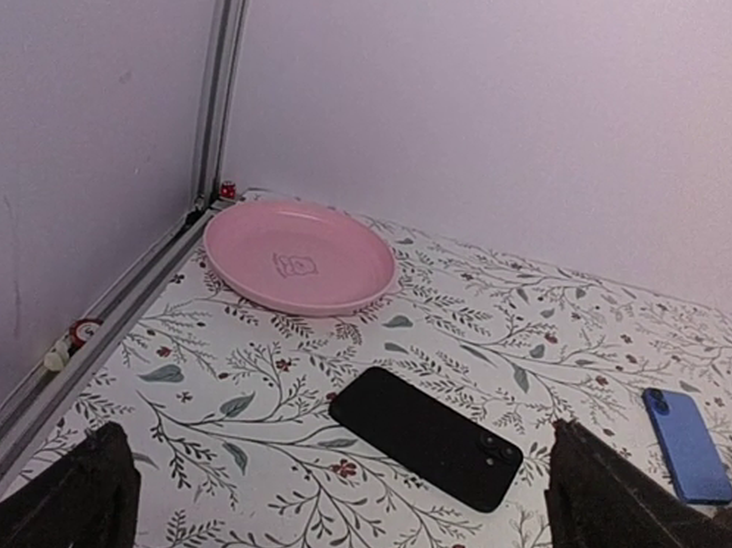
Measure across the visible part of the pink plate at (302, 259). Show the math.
Physical size ~ 19.4 cm
Edges: (209, 258), (394, 258)
Apparent size = 394 - 209 = 185 px
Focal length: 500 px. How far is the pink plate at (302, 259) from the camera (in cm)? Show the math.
Depth = focal length * physical size / apparent size = 500 * 19.4 / 185 = 52.4 cm
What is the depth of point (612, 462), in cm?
7.1
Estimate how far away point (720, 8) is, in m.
0.47
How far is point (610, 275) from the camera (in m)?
0.64
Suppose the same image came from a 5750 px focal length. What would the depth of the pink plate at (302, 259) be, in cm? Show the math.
Depth = focal length * physical size / apparent size = 5750 * 19.4 / 185 = 603.0 cm
